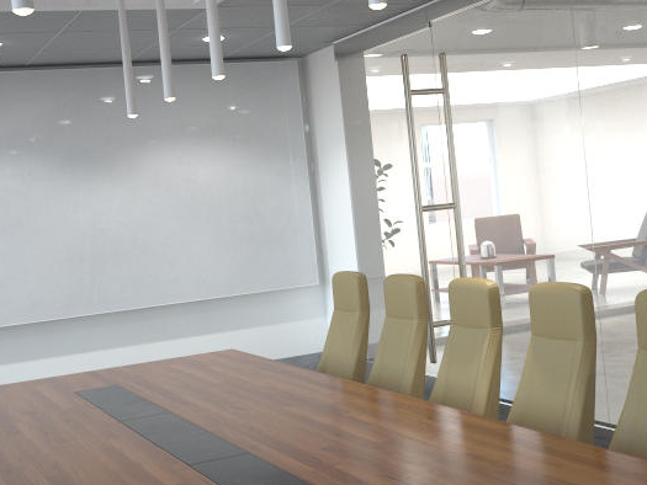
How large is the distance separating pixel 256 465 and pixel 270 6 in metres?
5.33

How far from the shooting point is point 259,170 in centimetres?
1177

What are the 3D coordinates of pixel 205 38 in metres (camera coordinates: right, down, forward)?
(-1.09, -1.89, 10.16)

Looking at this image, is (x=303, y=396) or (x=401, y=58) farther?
(x=401, y=58)

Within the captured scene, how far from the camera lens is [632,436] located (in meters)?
4.53

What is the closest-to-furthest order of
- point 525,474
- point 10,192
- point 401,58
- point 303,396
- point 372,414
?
point 525,474 < point 372,414 < point 303,396 < point 401,58 < point 10,192

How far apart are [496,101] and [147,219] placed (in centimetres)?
424

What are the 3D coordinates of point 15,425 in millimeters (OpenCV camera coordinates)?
(-1592, 946, 5744)

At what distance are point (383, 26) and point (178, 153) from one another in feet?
8.70

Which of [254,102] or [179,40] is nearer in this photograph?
[179,40]

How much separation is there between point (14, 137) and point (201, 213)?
2021 millimetres

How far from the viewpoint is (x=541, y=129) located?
8084mm

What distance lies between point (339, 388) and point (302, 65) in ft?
22.7

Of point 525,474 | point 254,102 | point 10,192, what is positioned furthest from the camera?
point 254,102

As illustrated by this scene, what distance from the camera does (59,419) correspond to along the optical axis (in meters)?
5.79

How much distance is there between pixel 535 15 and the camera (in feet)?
26.2

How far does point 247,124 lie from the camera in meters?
11.7

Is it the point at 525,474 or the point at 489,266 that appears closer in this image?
the point at 525,474

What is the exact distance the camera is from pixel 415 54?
9719mm

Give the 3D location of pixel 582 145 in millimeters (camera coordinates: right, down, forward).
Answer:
(1831, -684, 7652)

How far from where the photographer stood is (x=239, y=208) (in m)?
11.7

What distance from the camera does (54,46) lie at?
9865 millimetres

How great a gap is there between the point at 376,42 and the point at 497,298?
516 cm
